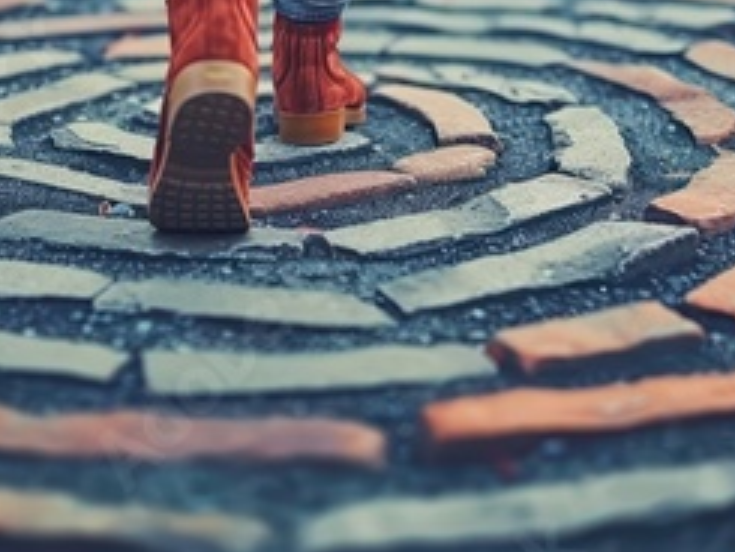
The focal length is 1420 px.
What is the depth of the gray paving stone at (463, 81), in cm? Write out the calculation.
Edge pixels: (379, 65), (578, 101)
True span ≈ 37.9 cm
Apparent span = sqrt((578 - 379)^2 + (101 - 65)^2) = 202 px
Distance from the camera = focal length * true span / apparent span = 1420 * 37.9 / 202 = 266.4 cm
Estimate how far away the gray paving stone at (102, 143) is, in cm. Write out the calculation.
Edge pixels: (51, 131), (154, 146)
True span ≈ 17.3 cm
Apparent span = sqrt((154 - 51)^2 + (146 - 131)^2) = 104 px
Distance from the camera = focal length * true span / apparent span = 1420 * 17.3 / 104 = 236.2 cm
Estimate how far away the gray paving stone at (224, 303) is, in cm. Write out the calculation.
Edge pixels: (96, 296), (394, 320)
True span ≈ 37.0 cm
Apparent span = sqrt((394 - 96)^2 + (320 - 296)^2) = 299 px
Distance from the camera = focal length * true span / apparent span = 1420 * 37.0 / 299 = 175.7 cm
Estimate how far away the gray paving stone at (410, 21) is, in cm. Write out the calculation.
Edge pixels: (346, 11), (492, 26)
True span ≈ 31.8 cm
Apparent span = sqrt((492 - 346)^2 + (26 - 11)^2) = 147 px
Distance from the camera = focal length * true span / apparent span = 1420 * 31.8 / 147 = 307.2 cm
